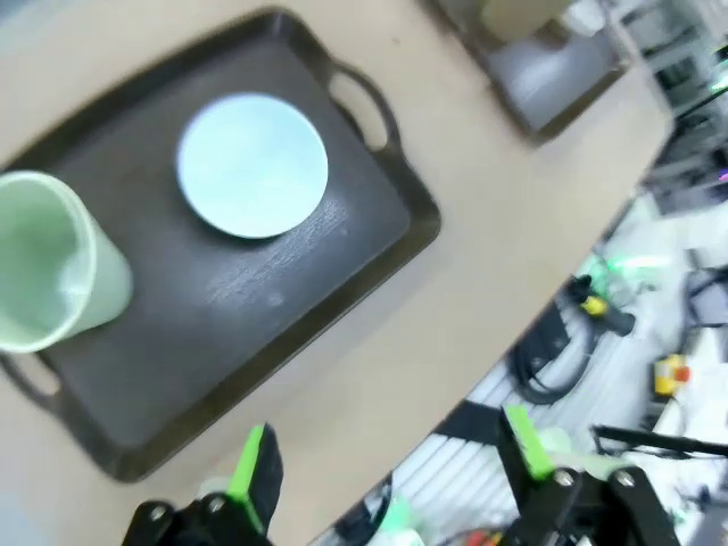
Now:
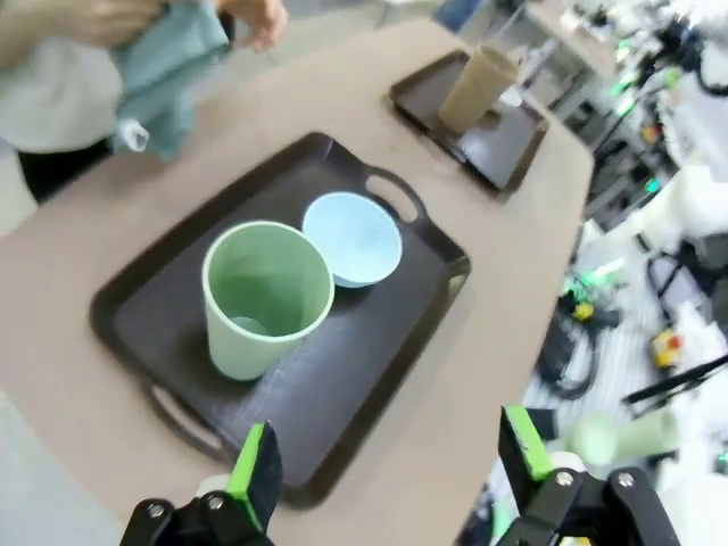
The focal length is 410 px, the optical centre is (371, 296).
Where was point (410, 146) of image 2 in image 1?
[422, 43]
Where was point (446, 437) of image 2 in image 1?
[325, 442]
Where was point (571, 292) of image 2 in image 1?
[589, 278]
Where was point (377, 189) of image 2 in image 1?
[343, 93]
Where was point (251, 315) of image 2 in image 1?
hidden
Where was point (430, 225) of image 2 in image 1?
[399, 158]
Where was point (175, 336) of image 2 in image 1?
hidden
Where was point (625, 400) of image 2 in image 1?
[594, 428]
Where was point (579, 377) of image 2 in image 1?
[557, 379]
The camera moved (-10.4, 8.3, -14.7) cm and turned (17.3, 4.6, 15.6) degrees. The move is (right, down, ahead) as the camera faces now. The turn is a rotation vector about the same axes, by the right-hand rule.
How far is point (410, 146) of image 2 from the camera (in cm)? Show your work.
In image 1: (422, 43)
Lens distortion: too large to triangulate
Depth ≈ 63.9 cm
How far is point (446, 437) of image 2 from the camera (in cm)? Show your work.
In image 1: (325, 442)
Lens distortion: small
Without the rotation = (325, 442) rotated by (-17.3, -4.6, -15.6) degrees = (348, 619)
Shift in y = 619 - 437 = 182 px
Pixels from centre = 619 - 296 = 323 px
Depth = (focal length * move down - pixels from centre * move ahead) / shift = (410 * 8.3 - 323 * (-14.7)) / 182 = (3403 - (-4748.1)) / 182 = 8151.1 / 182 = 44.8 cm
